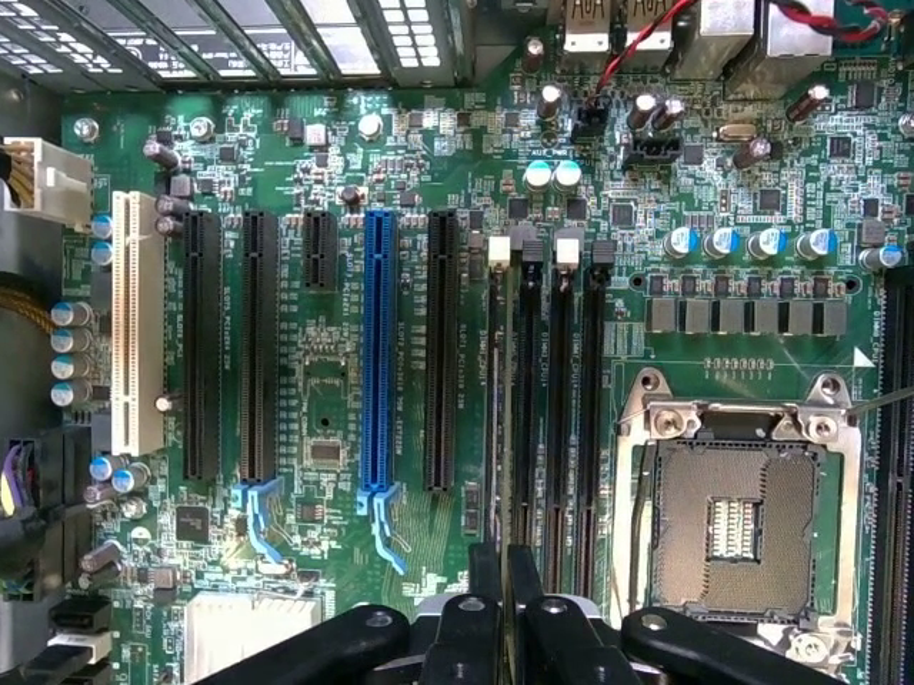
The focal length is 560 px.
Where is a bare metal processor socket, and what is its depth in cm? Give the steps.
Position in the image: (736, 500)
Edges: (612, 514), (859, 524)
Apparent size = sqrt((859 - 612)**2 + (524 - 514)**2) = 247 px
True size ~ 7.8 cm
Distance from the camera = focal length * true size / apparent size = 560 * 7.8 / 247 = 17.7 cm
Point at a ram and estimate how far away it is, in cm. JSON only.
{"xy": [496, 430], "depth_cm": 18.6}
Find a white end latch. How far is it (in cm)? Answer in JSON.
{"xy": [499, 253], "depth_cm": 16.7}
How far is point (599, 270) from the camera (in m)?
0.168
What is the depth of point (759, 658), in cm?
8.3
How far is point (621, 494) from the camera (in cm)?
18.3
